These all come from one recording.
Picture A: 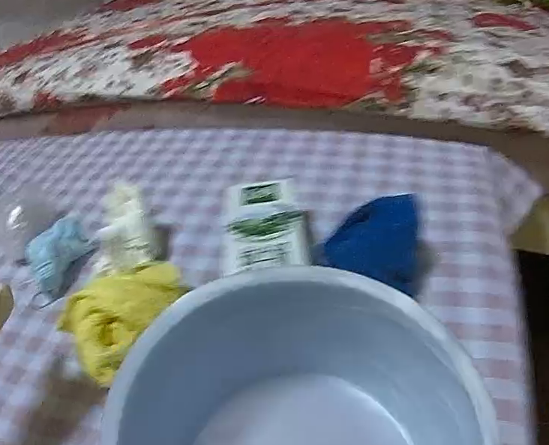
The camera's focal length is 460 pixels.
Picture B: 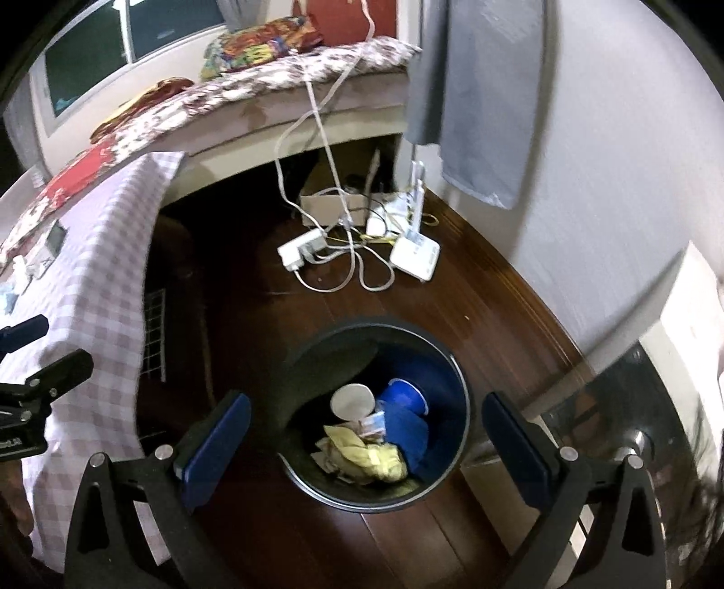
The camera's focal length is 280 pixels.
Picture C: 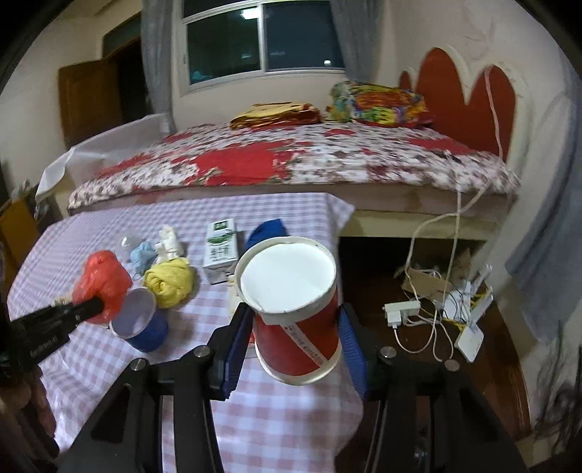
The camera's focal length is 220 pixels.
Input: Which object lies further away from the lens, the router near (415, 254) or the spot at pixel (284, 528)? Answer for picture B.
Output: the router near (415, 254)
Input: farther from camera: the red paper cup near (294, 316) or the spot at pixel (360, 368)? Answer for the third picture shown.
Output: the red paper cup near (294, 316)
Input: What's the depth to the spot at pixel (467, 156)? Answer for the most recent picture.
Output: around 22 inches
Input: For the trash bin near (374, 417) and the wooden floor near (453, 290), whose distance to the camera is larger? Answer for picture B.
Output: the wooden floor
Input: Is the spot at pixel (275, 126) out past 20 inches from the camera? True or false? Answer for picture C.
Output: true
